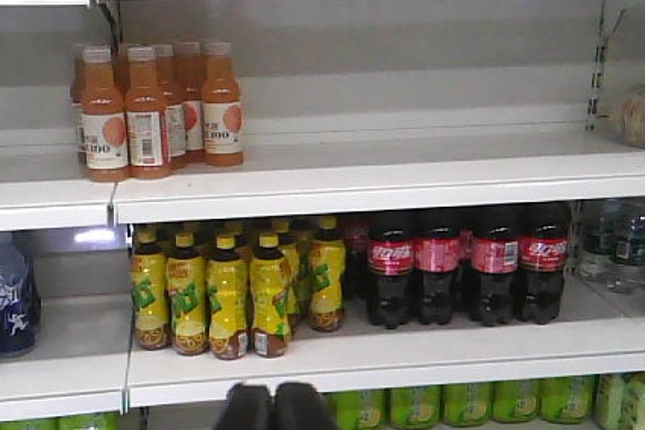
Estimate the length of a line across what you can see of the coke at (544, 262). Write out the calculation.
True size ~ 7.7 cm
Opposite edges: (519, 260), (564, 264)
Size in pixels = sqrt((564 - 519)**2 + (264 - 260)**2) = 45 px
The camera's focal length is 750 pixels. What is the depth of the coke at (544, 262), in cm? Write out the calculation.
Depth = focal length * true size / size in pixels = 750 * 7.7 / 45 = 128.3 cm
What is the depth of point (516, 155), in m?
1.257
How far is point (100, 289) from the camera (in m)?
1.479
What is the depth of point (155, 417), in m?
1.514
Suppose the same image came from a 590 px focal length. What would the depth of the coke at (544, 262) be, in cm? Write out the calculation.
Depth = focal length * true size / size in pixels = 590 * 7.7 / 45 = 101.0 cm
